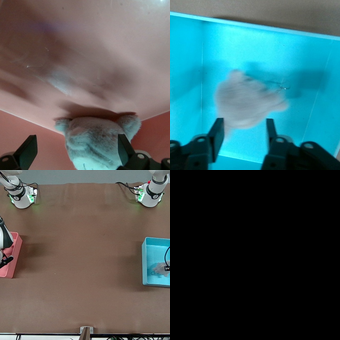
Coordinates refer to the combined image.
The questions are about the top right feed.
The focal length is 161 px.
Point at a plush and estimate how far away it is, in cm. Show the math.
Pixel: (245, 103)
Opposite edges: (230, 72), (258, 123)
Size in pixels = √((258 - 230)² + (123 - 72)²) = 58 px
Physical size ≈ 10.2 cm
Depth = focal length · physical size / size in pixels = 161 · 10.2 / 58 = 28.3 cm
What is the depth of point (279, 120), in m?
0.321
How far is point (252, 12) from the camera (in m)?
0.254
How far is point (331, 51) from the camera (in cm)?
26.3
